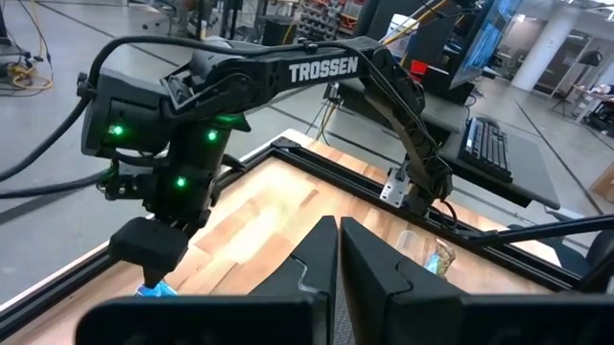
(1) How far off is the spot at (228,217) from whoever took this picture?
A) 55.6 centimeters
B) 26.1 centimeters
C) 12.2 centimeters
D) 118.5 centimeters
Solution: A)
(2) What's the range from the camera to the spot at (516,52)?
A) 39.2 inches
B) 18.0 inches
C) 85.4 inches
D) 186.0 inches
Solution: D)
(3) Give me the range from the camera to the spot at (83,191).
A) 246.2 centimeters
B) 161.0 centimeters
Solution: B)
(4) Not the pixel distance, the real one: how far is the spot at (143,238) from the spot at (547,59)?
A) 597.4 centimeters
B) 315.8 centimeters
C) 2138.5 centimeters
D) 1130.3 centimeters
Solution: A)
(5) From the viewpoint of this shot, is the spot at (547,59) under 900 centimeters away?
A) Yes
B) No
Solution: A)
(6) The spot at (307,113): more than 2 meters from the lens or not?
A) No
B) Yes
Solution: B)
